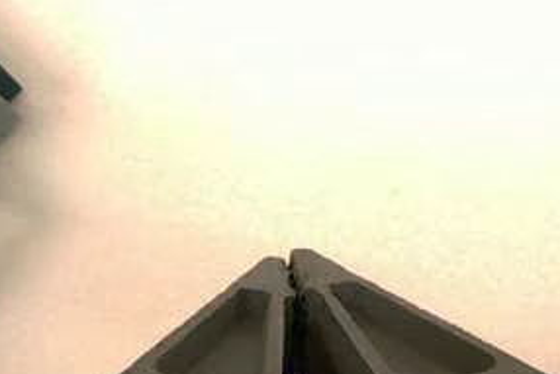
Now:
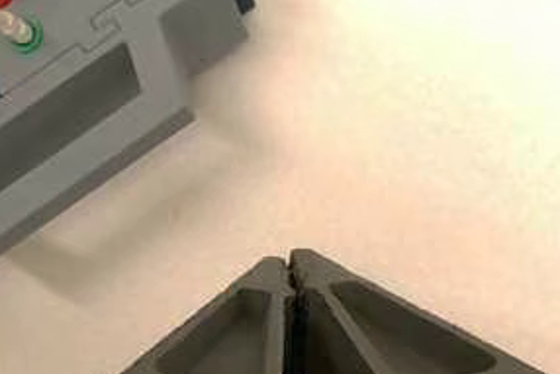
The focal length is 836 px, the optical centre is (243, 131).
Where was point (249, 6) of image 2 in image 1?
[15, 92]
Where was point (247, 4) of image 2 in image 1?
[11, 90]
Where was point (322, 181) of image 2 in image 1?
[105, 234]
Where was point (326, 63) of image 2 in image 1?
[95, 129]
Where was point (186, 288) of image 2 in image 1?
out of view
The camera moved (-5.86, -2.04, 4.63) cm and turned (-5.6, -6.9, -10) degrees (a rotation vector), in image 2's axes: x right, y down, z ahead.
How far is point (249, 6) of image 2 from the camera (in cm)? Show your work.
Same point in image 1: (15, 92)
Lens distortion: small
Corrected for the turn = (15, 92) rotated by (5.6, 6.9, 10) degrees = (135, -18)
Disparity in x = 135 - 249 = -114 px
Pixels from centre = 135 - 243 = -108 px
Depth = (focal length × move right - pixels from centre × move ahead) / disparity = (836 × (-5.86) - (-108) × 4.63) / (-114) = (-4898.96 - (-500.04)) / (-114) = -4398.92 / (-114) = 38.6 cm
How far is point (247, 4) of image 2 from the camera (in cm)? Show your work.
Same point in image 1: (11, 90)
Lens distortion: small
Corrected for the turn = (11, 90) rotated by (5.6, 6.9, 10) degrees = (131, -21)
Disparity in x = 131 - 247 = -116 px
Pixels from centre = 131 - 243 = -112 px
Depth = (focal length × move right - pixels from centre × move ahead) / disparity = (836 × (-5.86) - (-112) × 4.63) / (-116) = (-4898.96 - (-518.56)) / (-116) = -4380.4 / (-116) = 37.8 cm
